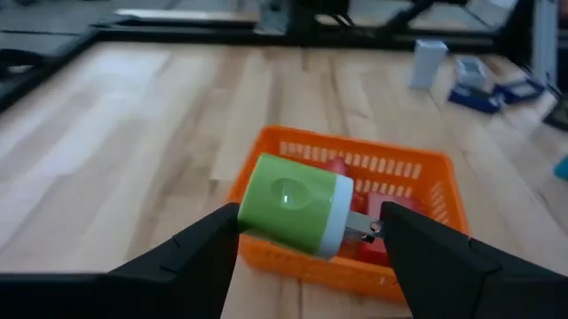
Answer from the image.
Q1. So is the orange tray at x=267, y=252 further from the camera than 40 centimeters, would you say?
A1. no

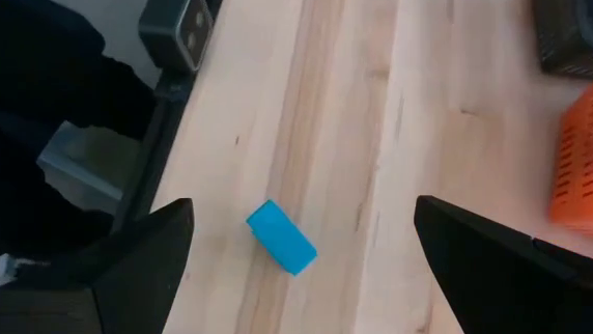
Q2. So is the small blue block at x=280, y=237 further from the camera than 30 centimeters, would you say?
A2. no

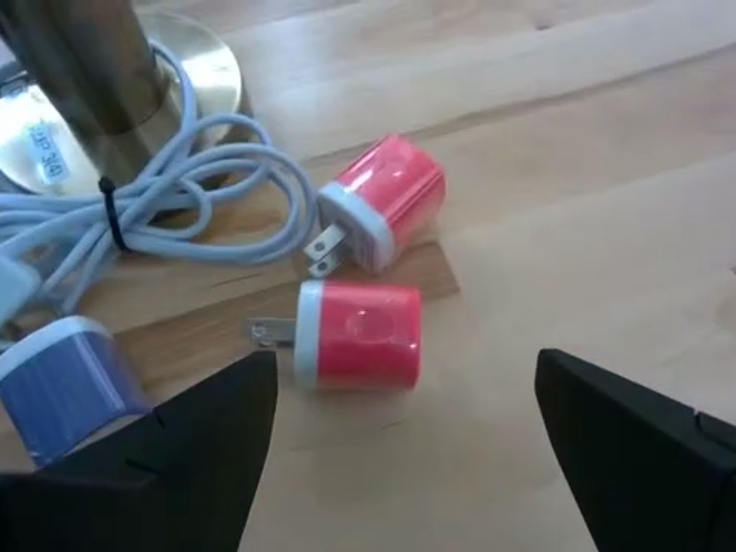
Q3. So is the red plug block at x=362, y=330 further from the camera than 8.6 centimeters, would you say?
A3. yes

